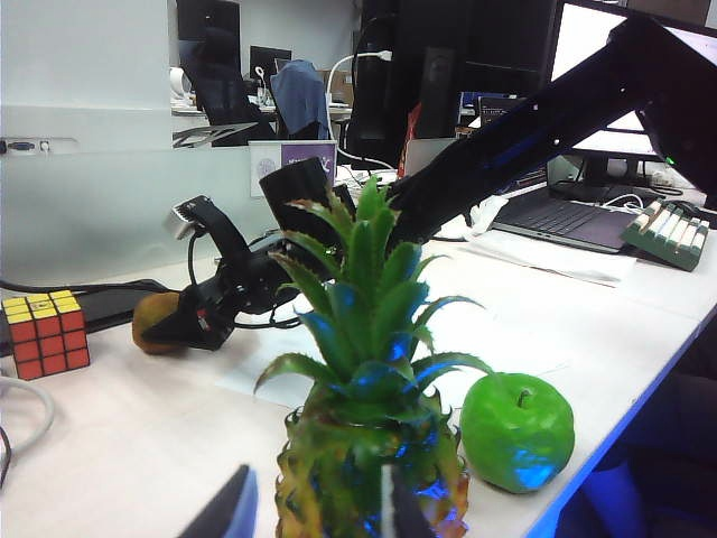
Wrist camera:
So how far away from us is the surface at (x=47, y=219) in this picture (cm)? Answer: I'd estimate 62.2 cm.
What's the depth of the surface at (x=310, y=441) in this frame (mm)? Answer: The depth is 230 mm.
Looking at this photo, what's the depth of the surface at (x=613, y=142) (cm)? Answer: That's 135.5 cm.
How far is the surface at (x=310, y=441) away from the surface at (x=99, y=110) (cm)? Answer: roughly 69.3 cm
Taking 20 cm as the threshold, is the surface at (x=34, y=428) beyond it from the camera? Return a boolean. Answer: true
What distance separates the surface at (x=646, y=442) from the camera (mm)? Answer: It's roughly 854 mm from the lens.
